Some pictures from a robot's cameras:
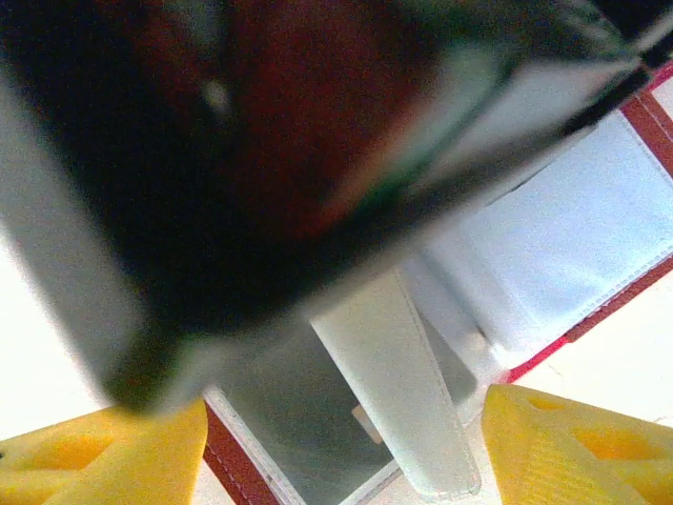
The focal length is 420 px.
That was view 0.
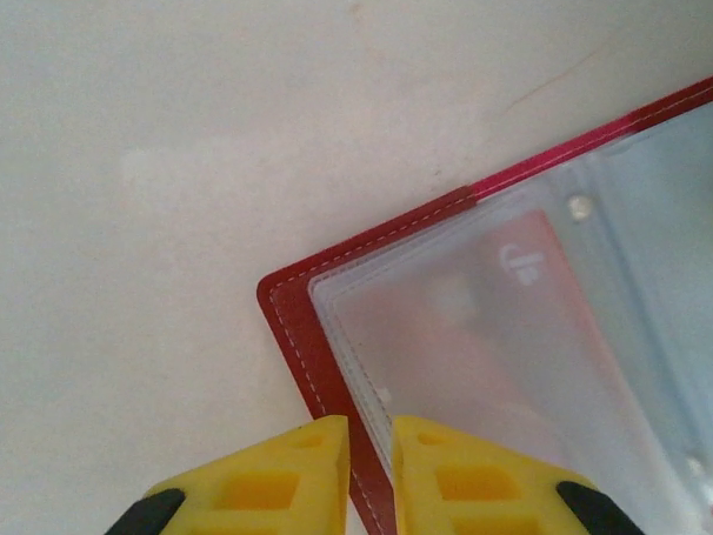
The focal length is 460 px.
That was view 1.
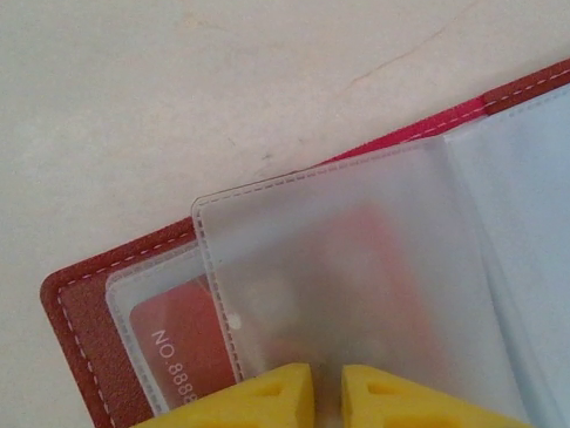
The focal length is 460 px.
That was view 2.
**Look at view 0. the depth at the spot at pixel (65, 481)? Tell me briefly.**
Around 5.7 centimeters.

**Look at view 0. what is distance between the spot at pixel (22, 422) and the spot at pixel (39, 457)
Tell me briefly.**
Approximately 8.4 centimeters.

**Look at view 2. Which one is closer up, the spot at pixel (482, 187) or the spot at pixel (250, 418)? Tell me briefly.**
Should be the spot at pixel (250, 418).

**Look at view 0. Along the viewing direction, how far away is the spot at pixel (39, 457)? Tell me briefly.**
It's roughly 6.4 centimeters from the lens.

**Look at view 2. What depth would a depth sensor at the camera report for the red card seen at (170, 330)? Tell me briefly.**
The depth is 10.0 centimeters.

